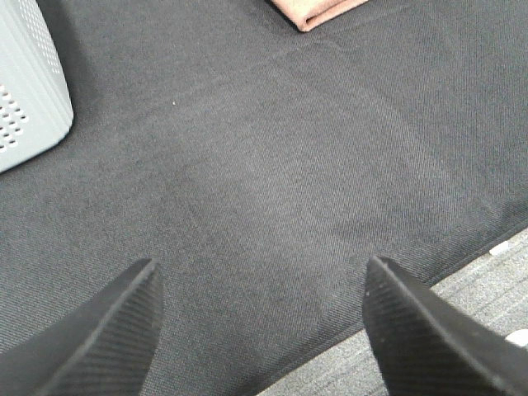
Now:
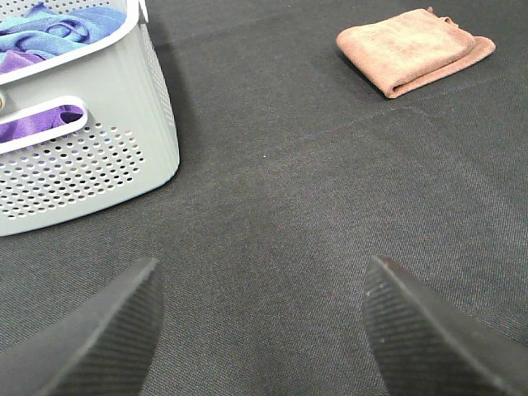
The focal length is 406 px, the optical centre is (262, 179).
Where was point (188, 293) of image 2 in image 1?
[102, 264]
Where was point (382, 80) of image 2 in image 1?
[294, 11]
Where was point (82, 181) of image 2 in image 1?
out of view
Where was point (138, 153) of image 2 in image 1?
[17, 110]
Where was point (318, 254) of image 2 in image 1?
[240, 206]
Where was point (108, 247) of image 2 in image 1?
[0, 223]
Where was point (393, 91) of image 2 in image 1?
[307, 23]
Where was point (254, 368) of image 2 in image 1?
[183, 332]
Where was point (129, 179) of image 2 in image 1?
[11, 142]
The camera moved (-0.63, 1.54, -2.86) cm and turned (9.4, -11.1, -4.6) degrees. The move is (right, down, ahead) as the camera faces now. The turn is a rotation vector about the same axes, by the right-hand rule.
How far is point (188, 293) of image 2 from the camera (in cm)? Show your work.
Match in image 1: (102, 264)
Lens distortion: small
Corrected for the turn = (102, 264) rotated by (-9.4, 11.1, 4.6) degrees = (174, 319)
Parallax in y = 319 - 293 = 26 px
Pixels from centre = 319 - 179 = 140 px
Depth = (focal length · move down - pixels from centre · move ahead) / parallax = (406 · 1.54 - 140 · (-2.86)) / 26 = (625.24 - (-400.4)) / 26 = 1025.64 / 26 = 39.4 cm
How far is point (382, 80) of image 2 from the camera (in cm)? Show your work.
Match in image 1: (294, 11)
Lens distortion: small
Corrected for the turn = (294, 11) rotated by (-9.4, 11.1, 4.6) degrees = (382, 86)
Parallax in y = 86 - 80 = 6 px, too small to triangulate
Depth by eye ≈ 52.6 cm
